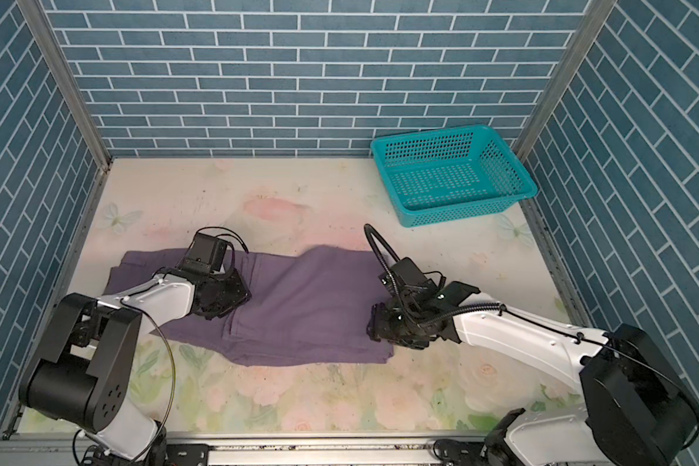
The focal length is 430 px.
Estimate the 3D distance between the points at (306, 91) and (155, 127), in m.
0.429
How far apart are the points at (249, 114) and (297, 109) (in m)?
0.130
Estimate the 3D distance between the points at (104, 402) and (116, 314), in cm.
8.9
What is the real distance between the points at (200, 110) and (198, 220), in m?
0.290
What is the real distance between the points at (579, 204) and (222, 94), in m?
0.897
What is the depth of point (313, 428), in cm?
79.8
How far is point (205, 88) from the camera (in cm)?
109.5
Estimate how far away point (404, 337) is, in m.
0.758
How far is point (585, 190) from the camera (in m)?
0.988
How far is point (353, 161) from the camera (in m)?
1.247
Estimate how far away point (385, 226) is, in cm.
109.3
